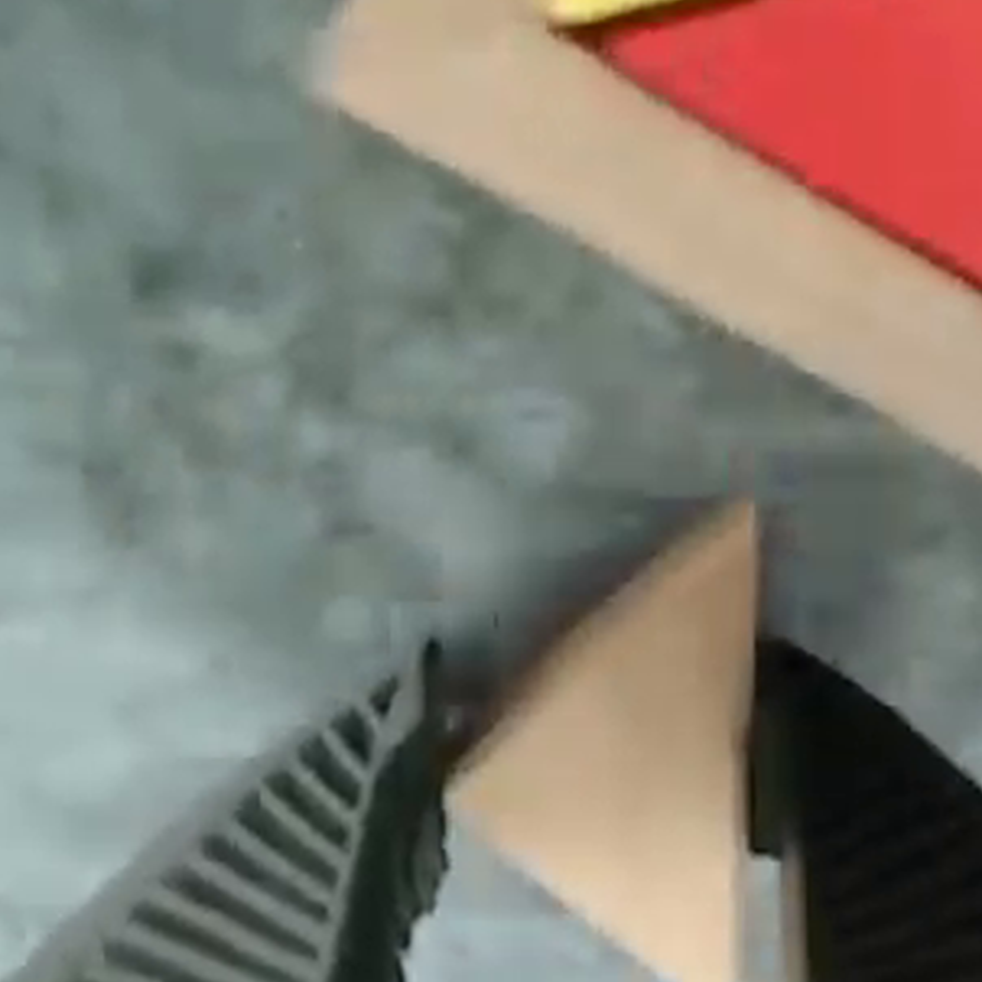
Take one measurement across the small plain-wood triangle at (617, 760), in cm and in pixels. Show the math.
Physical size ≈ 2.1 cm
Opposite edges: (465, 752), (744, 767)
Apparent size = √((744 − 465)² + (767 − 752)²) = 279 px
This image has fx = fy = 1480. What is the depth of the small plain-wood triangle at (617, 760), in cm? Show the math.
Depth = focal length × physical size / apparent size = 1480 × 2.1 / 279 = 11.1 cm
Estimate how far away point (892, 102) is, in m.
0.087
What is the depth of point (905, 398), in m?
0.098
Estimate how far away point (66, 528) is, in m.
0.105
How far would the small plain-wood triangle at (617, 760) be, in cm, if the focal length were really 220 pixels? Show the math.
Depth = focal length × physical size / apparent size = 220 × 2.1 / 279 = 1.7 cm
